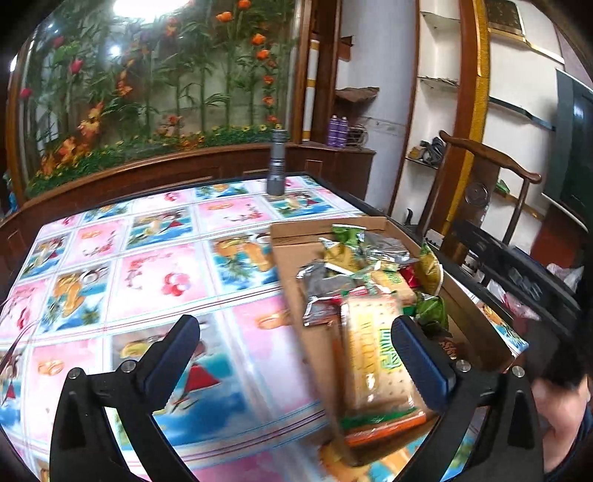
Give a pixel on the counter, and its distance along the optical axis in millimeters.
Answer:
(155, 267), 274 millimeters

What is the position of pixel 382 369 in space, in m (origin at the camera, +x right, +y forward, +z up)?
(0.061, 0.135, -0.084)

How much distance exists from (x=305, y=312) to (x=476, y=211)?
2.718 feet

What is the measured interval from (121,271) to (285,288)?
0.785 ft

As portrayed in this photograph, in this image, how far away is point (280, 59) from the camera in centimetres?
105.8

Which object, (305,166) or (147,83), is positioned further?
(305,166)

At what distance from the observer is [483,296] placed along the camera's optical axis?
10.42 inches

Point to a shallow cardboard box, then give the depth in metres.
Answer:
[292,256], 0.324 metres

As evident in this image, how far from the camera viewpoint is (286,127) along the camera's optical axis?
1329 mm

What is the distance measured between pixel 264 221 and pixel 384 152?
1.466 meters

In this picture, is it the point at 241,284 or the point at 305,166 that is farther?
the point at 305,166

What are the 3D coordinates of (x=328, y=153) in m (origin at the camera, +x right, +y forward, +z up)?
(0.214, 1.391, 0.631)

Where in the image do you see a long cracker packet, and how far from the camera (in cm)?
(374, 363), 13.8 cm

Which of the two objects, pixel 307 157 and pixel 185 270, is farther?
pixel 307 157

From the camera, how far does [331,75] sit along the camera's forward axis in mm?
1214

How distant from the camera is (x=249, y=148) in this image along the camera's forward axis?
120.9 cm

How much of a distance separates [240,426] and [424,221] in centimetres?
95.4

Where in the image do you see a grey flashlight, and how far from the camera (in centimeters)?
(277, 163), 48.5 centimeters

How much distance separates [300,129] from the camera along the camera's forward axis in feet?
4.416

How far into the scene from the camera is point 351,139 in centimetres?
147.7

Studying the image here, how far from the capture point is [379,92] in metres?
1.328
